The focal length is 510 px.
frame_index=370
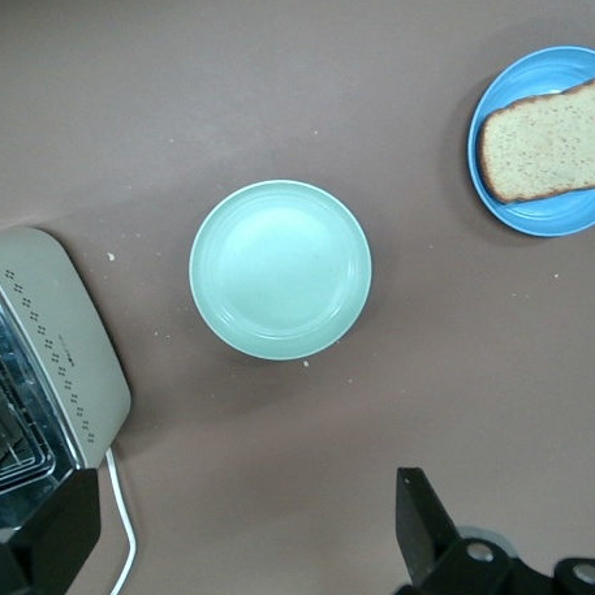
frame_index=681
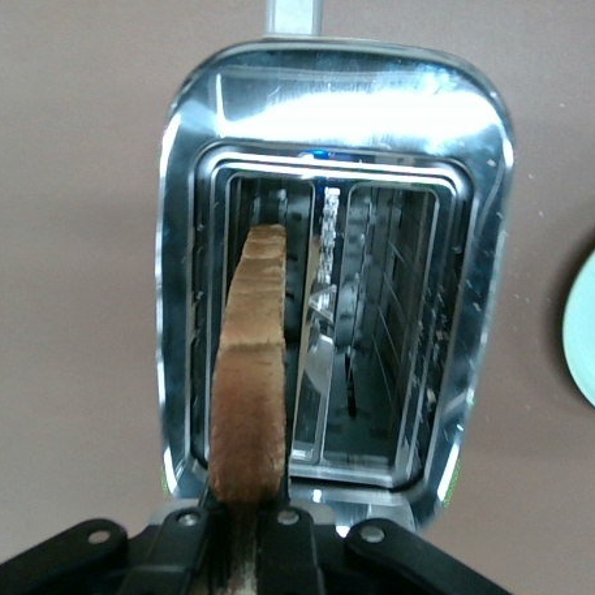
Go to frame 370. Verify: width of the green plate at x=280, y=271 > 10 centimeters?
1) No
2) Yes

2)

